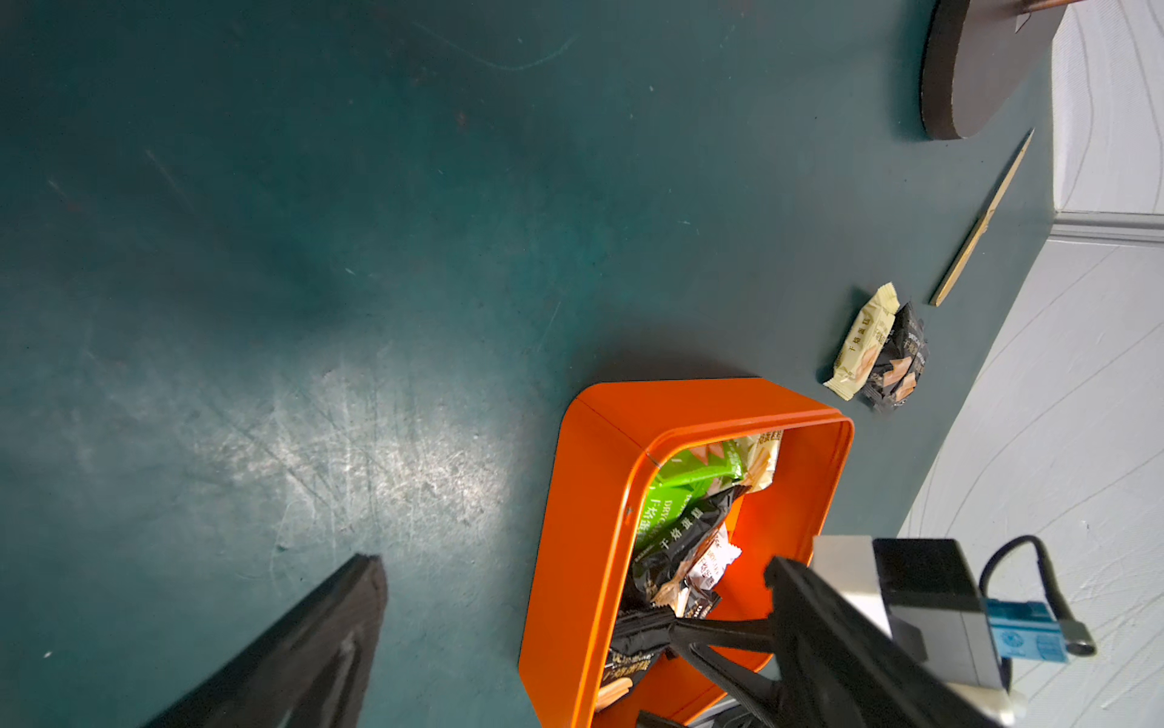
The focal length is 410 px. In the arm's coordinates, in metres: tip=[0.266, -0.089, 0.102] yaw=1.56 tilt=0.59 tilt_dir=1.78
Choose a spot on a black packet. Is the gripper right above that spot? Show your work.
Black packet: at (899, 367)
Where the gripper would land: (455, 419)
Offset right in the image ≈ 0.381 m
Offset up in the image ≈ -0.053 m, after correcting for the viewing angle (in raw pixels, the point is above the landing spot)
Image right, in the arm's axes = (cos(yaw), sin(yaw)) = (cos(1.56), sin(1.56)) = (0.011, 1.000)
Image up, in the arm's axes = (-sin(yaw), cos(yaw)) = (-1.000, 0.011)
Move = offset right × image right + offset up × image up = 0.381 × (0.011, 1.000) + (-0.053) × (-1.000, 0.011) = (0.057, 0.380) m
Goal = tip + move = (0.266, -0.089) + (0.057, 0.380) = (0.323, 0.291) m
Distance to move = √(0.057² + 0.380²) = 0.384 m
Lined up (within 0.02 m)? 0.384 ≥ 0.02, so no
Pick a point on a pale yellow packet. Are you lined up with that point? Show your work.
Pale yellow packet: at (875, 320)
Where the gripper would land: (455, 419)
Offset right in the image ≈ 0.329 m
Offset up in the image ≈ -0.006 m, after correcting for the viewing angle (in raw pixels, the point is above the landing spot)
Image right, in the arm's axes = (cos(yaw), sin(yaw)) = (cos(1.56), sin(1.56)) = (0.011, 1.000)
Image up, in the arm's axes = (-sin(yaw), cos(yaw)) = (-1.000, 0.011)
Move = offset right × image right + offset up × image up = 0.329 × (0.011, 1.000) + (-0.006) × (-1.000, 0.011) = (0.010, 0.329) m
Goal = tip + move = (0.266, -0.089) + (0.010, 0.329) = (0.276, 0.240) m
Distance to move = √(0.010² + 0.329²) = 0.329 m
Lined up (within 0.02 m)? 0.329 ≥ 0.02, so no
